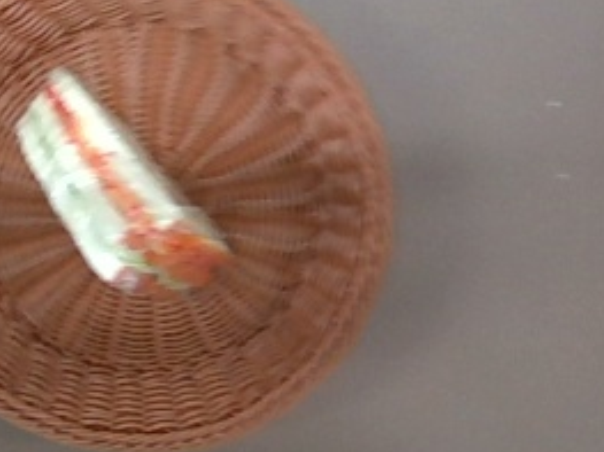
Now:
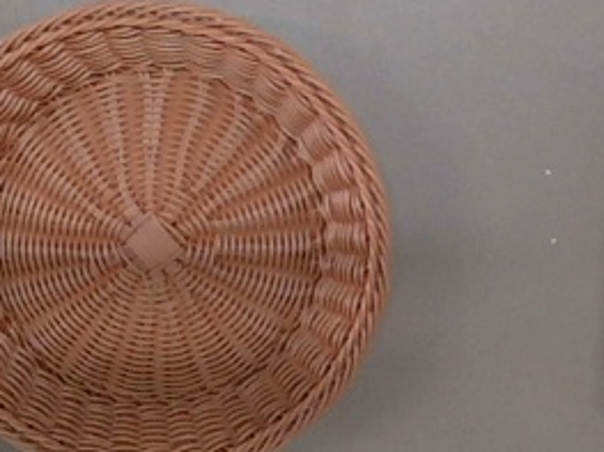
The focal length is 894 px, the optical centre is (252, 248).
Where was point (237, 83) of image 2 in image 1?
[218, 32]
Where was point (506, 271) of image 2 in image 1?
[514, 211]
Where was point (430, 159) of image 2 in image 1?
[427, 98]
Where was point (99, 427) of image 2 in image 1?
[101, 399]
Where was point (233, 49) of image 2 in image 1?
out of view
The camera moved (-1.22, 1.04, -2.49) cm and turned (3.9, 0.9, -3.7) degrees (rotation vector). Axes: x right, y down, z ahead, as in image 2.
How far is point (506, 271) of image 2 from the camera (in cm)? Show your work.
Same point in image 1: (514, 211)
Lens distortion: small
With the camera's turn undone = (514, 211) rotated by (-3.9, -0.9, 3.7) degrees = (499, 288)
Disparity in y = 288 - 271 = 17 px
Pixels from centre = 288 - 248 = 40 px
Depth = (focal length * move down - pixels from centre * move ahead) / disparity = (894 * 1.04 - 40 * (-2.49)) / 17 = (929.76 - (-99.6)) / 17 = 1029.36 / 17 = 60.6 cm
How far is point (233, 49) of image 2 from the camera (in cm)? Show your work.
Same point in image 1: out of view, so can't triangulate
Depth: about 52.3 cm
